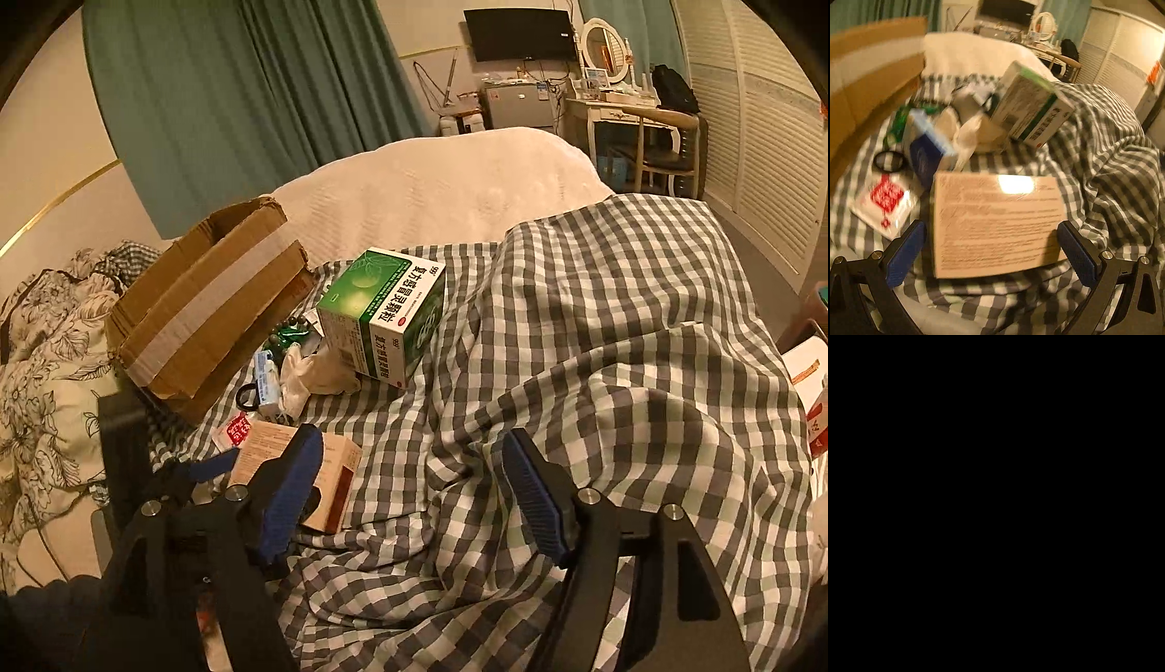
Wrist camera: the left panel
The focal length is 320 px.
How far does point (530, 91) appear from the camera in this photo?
141.0 centimetres

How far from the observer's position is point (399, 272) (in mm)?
262

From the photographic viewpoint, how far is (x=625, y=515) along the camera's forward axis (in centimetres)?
6.5

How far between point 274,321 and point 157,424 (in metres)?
0.223

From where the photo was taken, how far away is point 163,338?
0.255 meters

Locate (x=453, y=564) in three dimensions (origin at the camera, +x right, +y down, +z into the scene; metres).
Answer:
(0.022, 0.118, 0.143)

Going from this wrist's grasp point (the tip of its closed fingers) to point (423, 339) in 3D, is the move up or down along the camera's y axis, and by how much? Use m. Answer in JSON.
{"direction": "up", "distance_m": 0.042}

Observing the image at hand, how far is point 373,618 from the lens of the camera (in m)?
0.132

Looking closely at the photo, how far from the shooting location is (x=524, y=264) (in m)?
0.245

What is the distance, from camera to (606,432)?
0.414 feet

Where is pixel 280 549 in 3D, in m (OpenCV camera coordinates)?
(-0.034, 0.052, 0.065)

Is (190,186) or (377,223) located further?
(190,186)

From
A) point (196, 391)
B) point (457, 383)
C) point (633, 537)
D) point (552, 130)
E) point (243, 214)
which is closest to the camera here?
point (633, 537)

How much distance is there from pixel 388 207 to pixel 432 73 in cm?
204.7

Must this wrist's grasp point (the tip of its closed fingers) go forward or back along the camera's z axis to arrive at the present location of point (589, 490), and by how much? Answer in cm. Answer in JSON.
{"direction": "back", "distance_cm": 5.5}

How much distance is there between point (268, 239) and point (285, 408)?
21.1cm

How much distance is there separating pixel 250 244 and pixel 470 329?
27.4cm

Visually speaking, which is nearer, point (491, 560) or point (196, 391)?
point (491, 560)

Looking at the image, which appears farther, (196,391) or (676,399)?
(196,391)

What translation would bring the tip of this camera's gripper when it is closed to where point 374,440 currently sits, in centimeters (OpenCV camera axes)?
(-3.2, 3.7, 11.8)

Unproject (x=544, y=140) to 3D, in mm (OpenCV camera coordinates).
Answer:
(290, -458, 555)

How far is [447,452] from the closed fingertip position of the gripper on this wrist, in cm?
9.9

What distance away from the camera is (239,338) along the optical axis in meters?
0.348

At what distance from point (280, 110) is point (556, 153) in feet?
7.243

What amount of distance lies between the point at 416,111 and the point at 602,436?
7.928 ft

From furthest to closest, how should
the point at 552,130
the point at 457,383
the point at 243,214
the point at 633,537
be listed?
the point at 552,130 > the point at 243,214 > the point at 457,383 > the point at 633,537

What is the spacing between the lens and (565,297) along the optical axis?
0.696 feet
